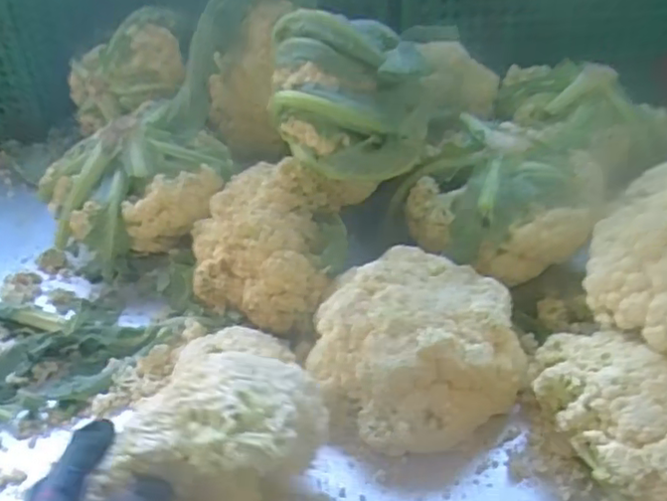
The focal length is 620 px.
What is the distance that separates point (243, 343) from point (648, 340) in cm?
32.7

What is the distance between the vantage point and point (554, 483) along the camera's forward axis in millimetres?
491

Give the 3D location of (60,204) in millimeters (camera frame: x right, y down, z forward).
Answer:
(-287, -49, 662)

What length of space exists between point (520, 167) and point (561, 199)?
49mm

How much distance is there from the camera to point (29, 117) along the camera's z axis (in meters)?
0.901

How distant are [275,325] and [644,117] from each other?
46.4cm

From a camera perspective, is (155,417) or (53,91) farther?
(53,91)

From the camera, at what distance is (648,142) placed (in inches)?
26.92

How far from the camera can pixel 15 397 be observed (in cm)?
57.5

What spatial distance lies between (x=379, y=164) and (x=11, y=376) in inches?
15.60

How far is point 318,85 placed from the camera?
56.9 cm

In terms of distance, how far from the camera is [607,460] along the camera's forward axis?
437 mm

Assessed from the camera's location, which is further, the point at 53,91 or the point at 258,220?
the point at 53,91

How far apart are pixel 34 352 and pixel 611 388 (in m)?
0.510

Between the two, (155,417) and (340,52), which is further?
(340,52)

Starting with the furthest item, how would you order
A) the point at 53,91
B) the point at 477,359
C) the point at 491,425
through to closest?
the point at 53,91, the point at 491,425, the point at 477,359

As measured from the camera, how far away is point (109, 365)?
59.5 centimetres

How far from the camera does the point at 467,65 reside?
716mm

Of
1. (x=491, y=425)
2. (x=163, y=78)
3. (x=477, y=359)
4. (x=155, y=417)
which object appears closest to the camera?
(x=155, y=417)

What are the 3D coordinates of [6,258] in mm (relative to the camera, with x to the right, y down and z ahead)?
(-385, 10, 742)

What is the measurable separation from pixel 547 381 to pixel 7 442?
0.468m

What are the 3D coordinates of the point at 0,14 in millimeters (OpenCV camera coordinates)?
(-428, -304, 813)

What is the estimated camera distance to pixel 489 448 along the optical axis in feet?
1.716
